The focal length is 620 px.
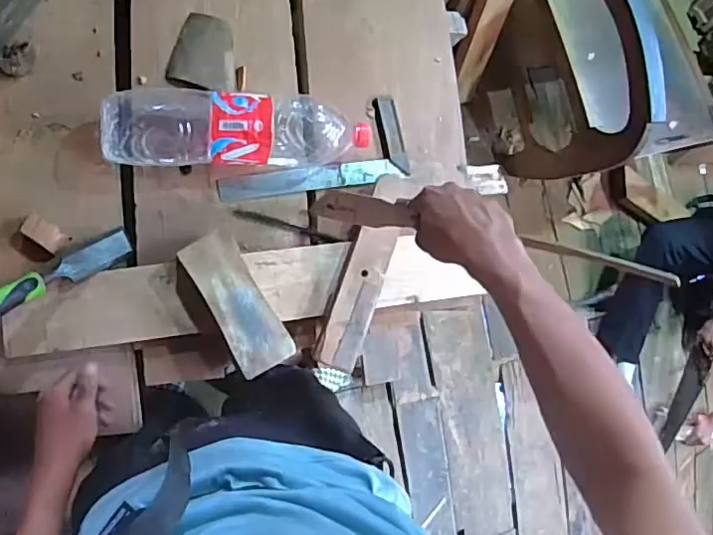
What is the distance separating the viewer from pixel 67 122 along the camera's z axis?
2.208 feet

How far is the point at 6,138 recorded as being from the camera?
2.092ft

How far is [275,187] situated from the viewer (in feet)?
2.432

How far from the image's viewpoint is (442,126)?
0.838 metres

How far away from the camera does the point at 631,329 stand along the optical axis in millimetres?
1585

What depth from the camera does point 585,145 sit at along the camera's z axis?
1.345 m

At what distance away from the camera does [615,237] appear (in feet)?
5.815

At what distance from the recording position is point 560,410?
430 millimetres

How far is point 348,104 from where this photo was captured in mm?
793
